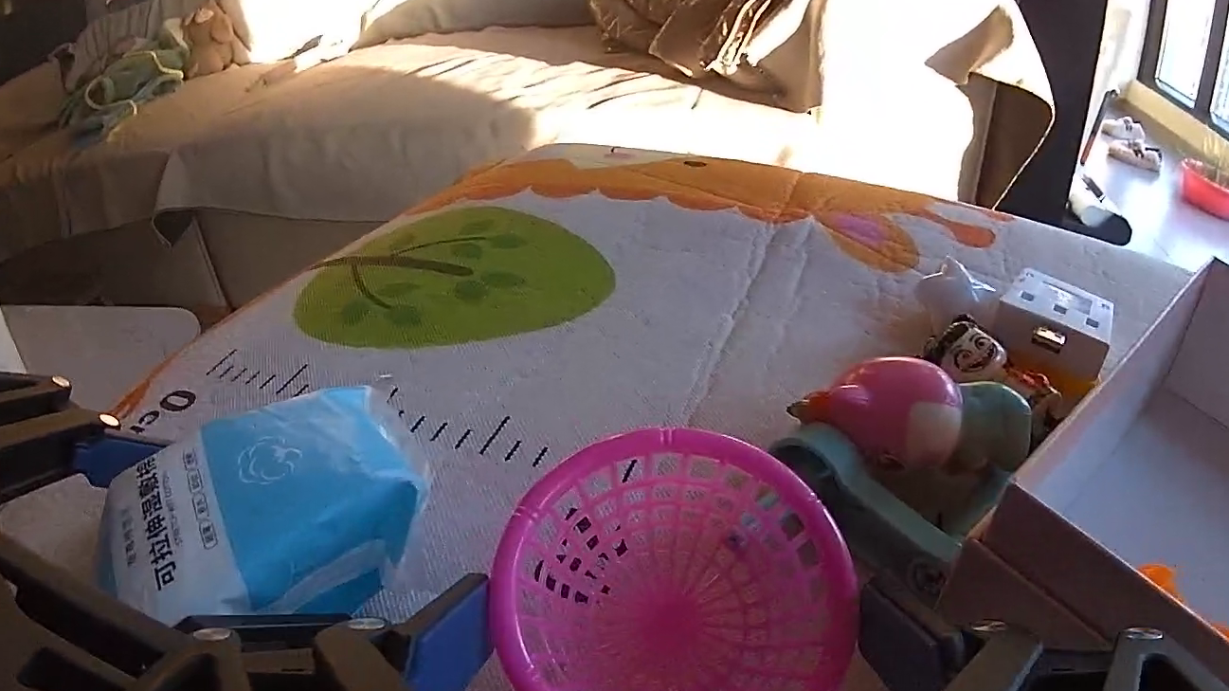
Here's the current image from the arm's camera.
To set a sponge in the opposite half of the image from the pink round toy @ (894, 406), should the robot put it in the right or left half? Left
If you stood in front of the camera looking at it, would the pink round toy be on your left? Yes
